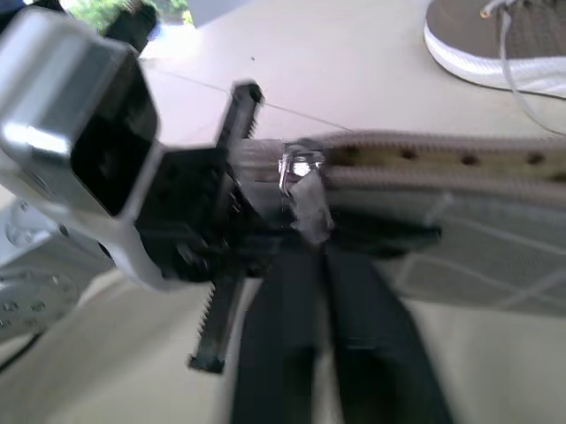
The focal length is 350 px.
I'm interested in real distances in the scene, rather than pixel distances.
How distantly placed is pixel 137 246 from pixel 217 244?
28mm

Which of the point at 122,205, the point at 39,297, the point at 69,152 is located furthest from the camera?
the point at 39,297

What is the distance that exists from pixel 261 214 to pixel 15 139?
0.069m

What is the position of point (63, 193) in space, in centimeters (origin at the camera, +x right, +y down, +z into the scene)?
(-5.9, -0.5, 9.5)

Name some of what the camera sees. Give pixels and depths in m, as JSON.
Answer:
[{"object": "metal zipper slider", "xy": [296, 170], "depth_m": 0.087}]

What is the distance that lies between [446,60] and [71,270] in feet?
1.228

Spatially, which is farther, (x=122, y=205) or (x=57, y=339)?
(x=57, y=339)

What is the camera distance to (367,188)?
86mm

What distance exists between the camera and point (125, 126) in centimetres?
10.0

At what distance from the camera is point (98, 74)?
8.5 centimetres

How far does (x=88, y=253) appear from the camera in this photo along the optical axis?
0.164 meters

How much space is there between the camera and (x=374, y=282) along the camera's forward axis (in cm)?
7.1

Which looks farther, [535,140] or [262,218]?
[262,218]

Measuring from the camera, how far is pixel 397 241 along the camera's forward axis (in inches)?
3.79

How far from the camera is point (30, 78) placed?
0.267 feet

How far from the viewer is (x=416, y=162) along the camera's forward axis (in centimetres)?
8.8

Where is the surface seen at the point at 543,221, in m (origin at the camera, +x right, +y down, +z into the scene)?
(0.069, 0.002, 0.090)

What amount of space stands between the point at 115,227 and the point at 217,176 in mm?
37
